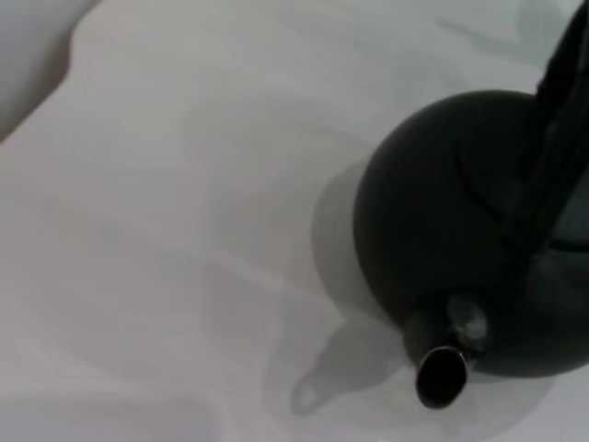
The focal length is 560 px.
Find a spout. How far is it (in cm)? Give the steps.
Location: (443, 373)
Endpoints: (418, 372), (466, 382)
Size in pixels = √((466 - 418)² + (382 - 372)²) = 49 px
Real size ≈ 1.4 cm
Distance from the camera = focal length × real size / size in pixels = 560 × 1.4 / 49 = 16.0 cm
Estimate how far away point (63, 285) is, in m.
0.265
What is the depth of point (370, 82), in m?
0.370
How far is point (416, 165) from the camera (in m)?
0.241
